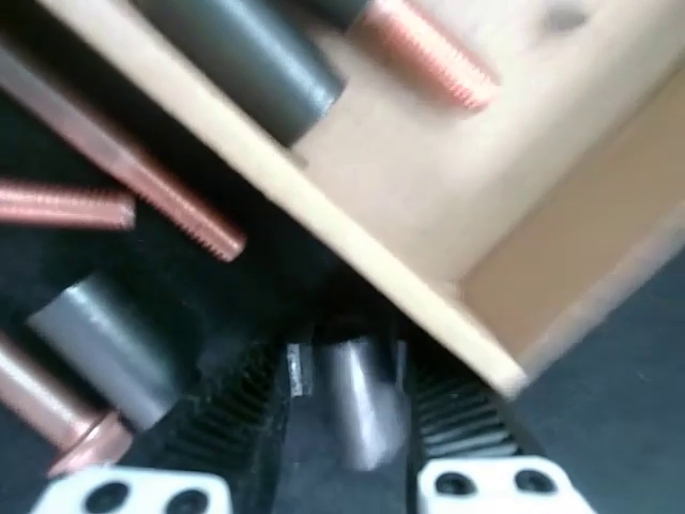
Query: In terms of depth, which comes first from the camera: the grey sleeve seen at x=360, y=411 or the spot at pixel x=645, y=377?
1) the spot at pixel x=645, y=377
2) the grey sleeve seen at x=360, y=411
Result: 2
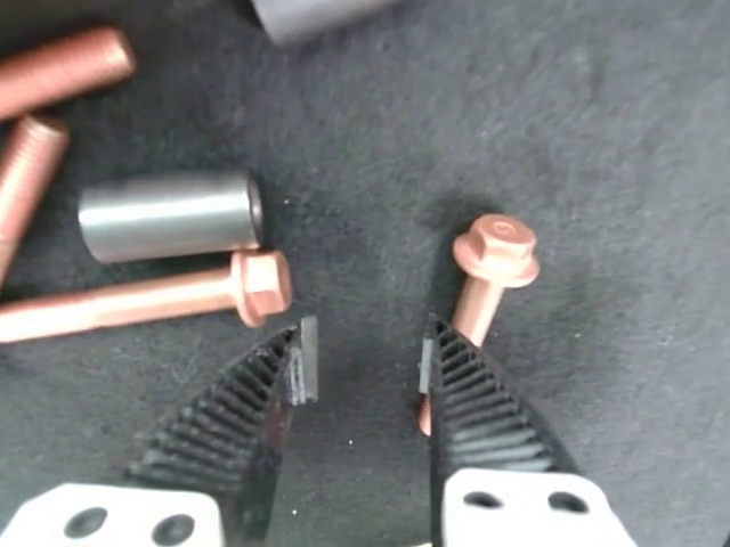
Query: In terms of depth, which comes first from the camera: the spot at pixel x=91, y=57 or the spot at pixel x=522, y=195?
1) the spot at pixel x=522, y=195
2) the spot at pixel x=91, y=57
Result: 2
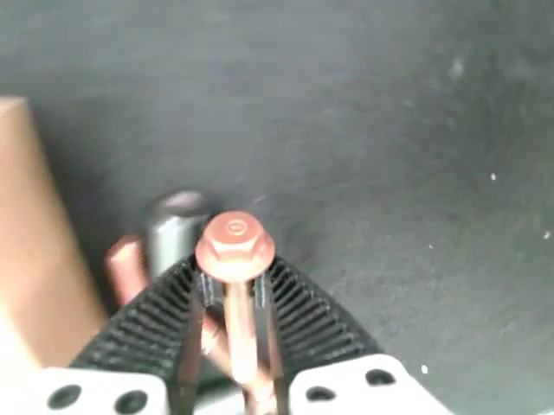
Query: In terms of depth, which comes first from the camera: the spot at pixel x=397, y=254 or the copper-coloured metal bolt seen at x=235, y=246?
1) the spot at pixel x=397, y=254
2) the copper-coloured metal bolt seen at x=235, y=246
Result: 2
